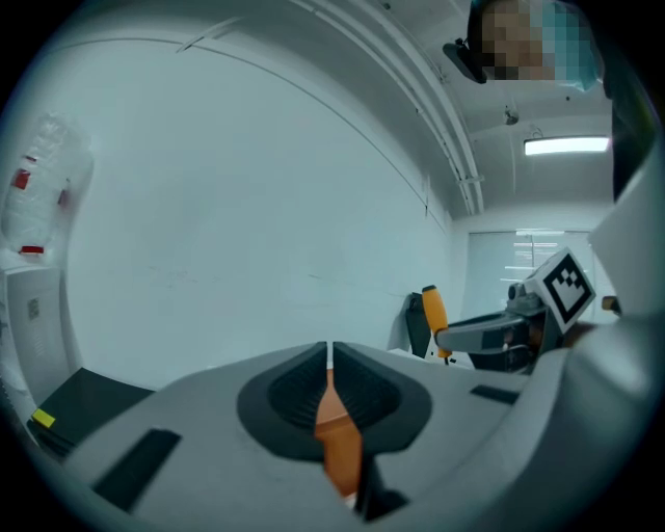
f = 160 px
Looking at this photo, what's the depth of the surface at x=296, y=311?
A. 0.364 metres
B. 0.091 metres
C. 0.182 metres
D. 0.727 metres
D. 0.727 metres
Is the camera more than 4.4 metres away from the surface at x=468, y=213?
A. Yes
B. No
B. No
How much distance separates the camera from the surface at x=392, y=283?
A. 0.612 metres
B. 0.311 metres
C. 0.159 metres
D. 1.201 metres
D. 1.201 metres
distance camera the surface at x=389, y=238
A. 1.710 metres
B. 3.698 metres
C. 2.515 metres
D. 1.163 metres
D. 1.163 metres
Let me know the depth of the surface at x=387, y=185.
A. 1.924 metres
B. 1.147 metres
C. 0.684 metres
D. 0.408 metres
B. 1.147 metres
I want to know how far the surface at x=389, y=238 is from the surface at x=388, y=137.
A. 1.581 metres
B. 1.006 metres
B. 1.006 metres
Is the surface at x=388, y=137 less than 0.73 metres from the camera?
A. No
B. Yes
A. No
